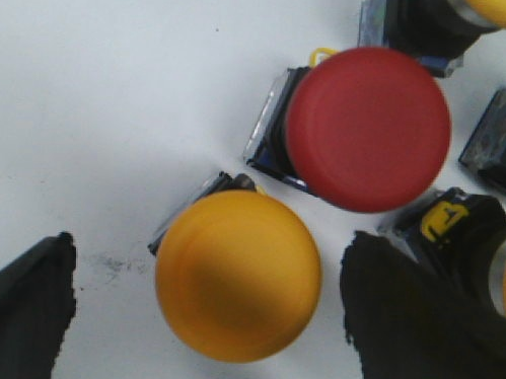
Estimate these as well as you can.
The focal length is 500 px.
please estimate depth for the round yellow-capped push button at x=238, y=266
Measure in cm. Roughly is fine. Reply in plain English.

Along the camera's viewing axis, the round yellow-capped push button at x=238, y=266 is 11 centimetres out.

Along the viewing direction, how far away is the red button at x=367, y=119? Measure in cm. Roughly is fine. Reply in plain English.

The red button at x=367, y=119 has a depth from the camera of 11 centimetres.

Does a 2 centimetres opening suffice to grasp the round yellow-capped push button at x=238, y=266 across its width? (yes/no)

No.

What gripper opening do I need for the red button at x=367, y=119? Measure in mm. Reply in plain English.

Width-wise, the red button at x=367, y=119 comes in at 38 millimetres.

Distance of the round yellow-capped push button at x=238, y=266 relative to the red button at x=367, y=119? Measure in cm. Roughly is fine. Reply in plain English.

distance from the red button at x=367, y=119 to the round yellow-capped push button at x=238, y=266 is roughly 4 centimetres

